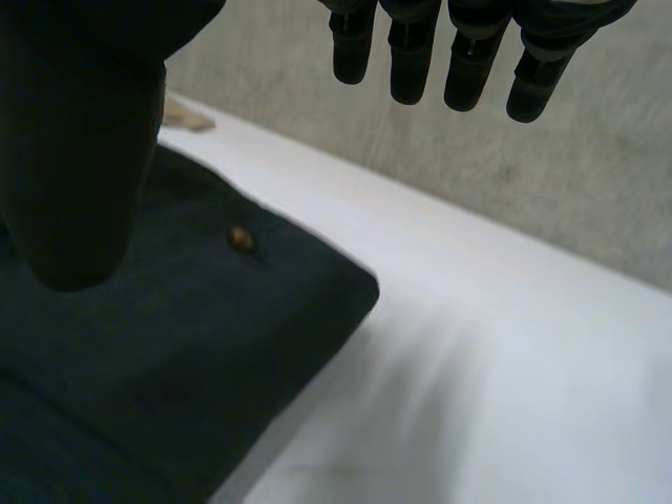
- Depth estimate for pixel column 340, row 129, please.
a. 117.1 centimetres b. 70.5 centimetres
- b
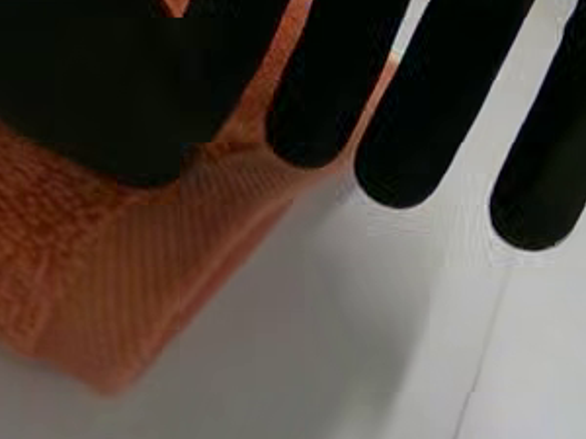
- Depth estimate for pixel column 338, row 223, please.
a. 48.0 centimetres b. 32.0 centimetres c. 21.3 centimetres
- c
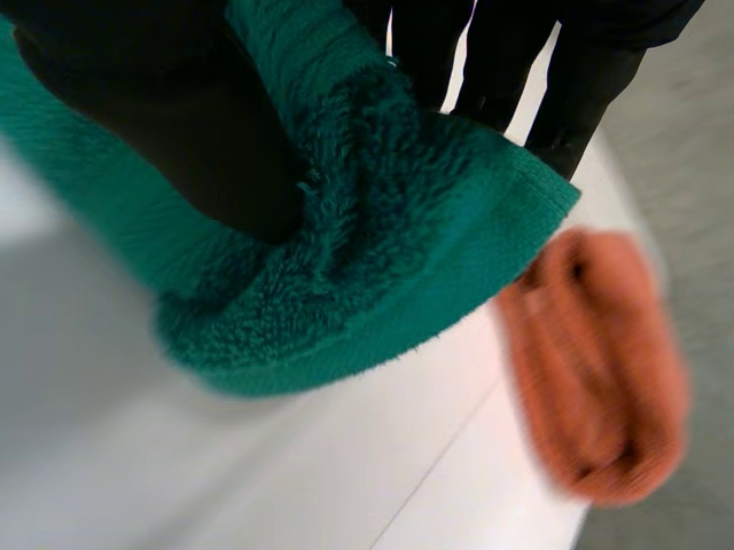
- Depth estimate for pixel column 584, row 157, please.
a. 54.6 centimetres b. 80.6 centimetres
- a
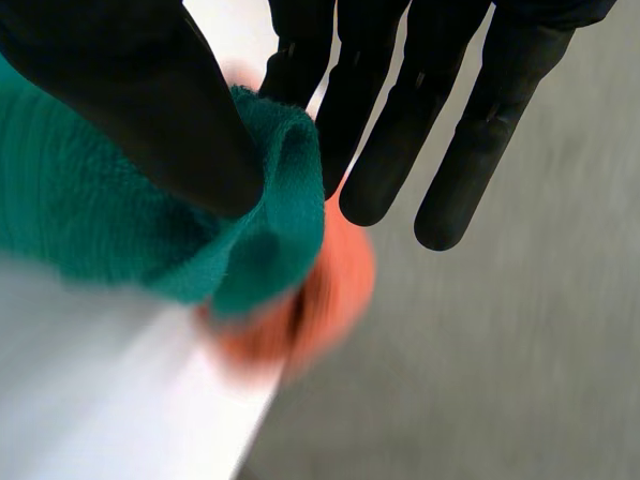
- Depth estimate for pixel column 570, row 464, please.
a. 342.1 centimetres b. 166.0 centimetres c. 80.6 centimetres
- c
